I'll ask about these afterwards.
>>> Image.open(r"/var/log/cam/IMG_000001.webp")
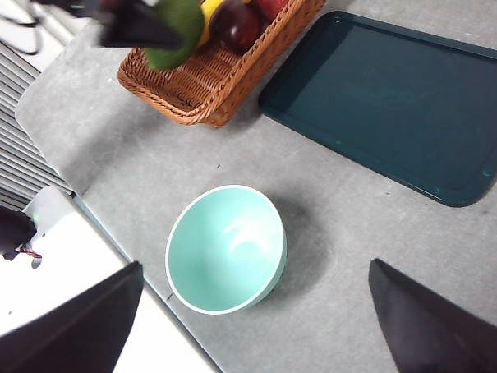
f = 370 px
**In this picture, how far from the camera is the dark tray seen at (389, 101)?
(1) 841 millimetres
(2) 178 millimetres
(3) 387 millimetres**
3

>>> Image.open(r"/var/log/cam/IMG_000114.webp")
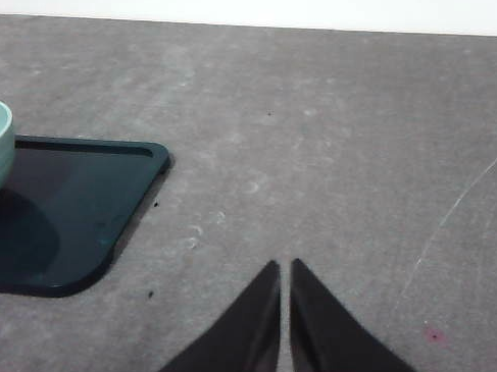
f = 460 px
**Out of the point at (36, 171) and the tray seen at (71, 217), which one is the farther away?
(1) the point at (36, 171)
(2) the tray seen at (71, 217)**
1

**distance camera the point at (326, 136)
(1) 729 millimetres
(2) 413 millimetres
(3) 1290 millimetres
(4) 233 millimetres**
2

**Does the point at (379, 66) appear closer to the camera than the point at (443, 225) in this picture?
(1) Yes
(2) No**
2

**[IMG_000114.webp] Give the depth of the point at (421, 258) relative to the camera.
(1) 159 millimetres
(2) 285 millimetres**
2

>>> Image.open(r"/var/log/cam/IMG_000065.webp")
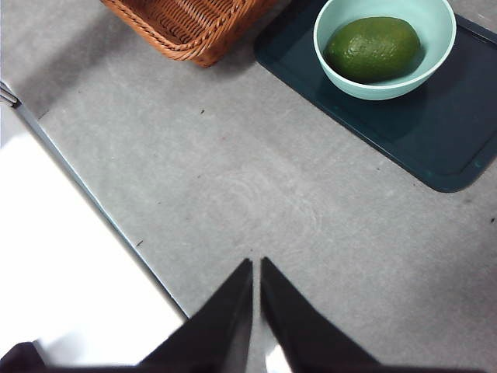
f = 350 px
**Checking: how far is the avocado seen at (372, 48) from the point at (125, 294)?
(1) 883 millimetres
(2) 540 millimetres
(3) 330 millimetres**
3

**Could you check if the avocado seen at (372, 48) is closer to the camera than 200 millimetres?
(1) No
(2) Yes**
1

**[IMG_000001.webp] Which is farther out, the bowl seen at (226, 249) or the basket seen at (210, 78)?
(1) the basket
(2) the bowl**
1

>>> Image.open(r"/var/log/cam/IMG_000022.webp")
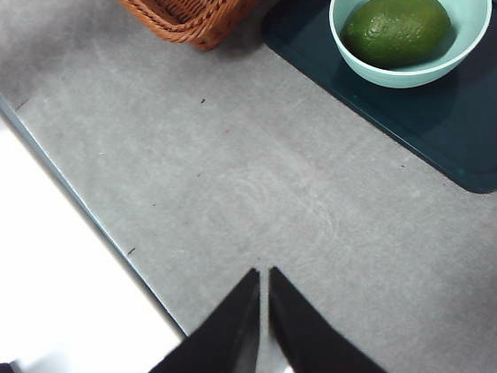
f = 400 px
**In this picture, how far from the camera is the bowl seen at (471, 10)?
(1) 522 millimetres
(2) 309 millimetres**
2

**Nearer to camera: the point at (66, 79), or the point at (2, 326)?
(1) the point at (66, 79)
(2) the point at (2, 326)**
2

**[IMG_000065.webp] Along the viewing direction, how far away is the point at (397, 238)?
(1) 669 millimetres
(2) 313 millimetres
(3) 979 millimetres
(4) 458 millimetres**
2

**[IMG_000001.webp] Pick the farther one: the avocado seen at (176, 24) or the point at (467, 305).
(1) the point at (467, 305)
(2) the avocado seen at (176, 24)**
2

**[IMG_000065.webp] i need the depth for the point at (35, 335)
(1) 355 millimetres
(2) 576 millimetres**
1

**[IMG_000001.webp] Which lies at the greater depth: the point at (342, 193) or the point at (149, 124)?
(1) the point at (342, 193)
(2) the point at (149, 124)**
2

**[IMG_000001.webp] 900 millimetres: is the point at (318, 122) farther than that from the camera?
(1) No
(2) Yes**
1

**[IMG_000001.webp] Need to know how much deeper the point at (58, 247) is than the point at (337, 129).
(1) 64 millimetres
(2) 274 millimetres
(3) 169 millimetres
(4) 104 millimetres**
4

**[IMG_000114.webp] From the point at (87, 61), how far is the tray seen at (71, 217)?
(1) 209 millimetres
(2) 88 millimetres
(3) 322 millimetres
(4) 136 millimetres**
3

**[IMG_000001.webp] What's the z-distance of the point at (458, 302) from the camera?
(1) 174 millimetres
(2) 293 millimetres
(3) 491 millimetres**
2

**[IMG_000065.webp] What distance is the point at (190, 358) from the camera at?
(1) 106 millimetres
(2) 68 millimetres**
2

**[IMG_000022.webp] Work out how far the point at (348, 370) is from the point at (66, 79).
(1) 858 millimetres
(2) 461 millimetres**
2

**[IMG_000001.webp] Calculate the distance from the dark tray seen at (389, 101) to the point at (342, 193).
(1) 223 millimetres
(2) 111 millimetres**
2

